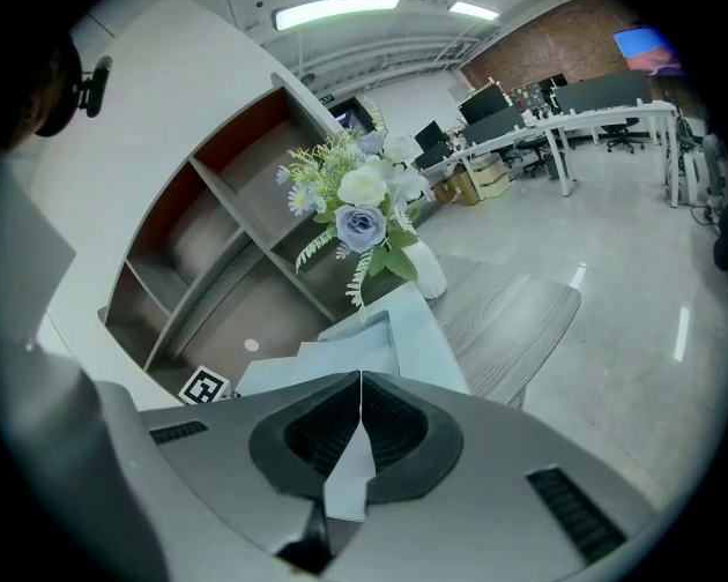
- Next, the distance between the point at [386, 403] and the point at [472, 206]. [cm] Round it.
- 302cm
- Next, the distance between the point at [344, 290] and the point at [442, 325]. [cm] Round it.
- 33cm
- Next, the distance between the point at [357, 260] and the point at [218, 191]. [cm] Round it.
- 39cm
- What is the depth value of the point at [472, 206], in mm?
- 2241mm
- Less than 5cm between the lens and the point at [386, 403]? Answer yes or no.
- no
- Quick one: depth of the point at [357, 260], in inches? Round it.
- 20in
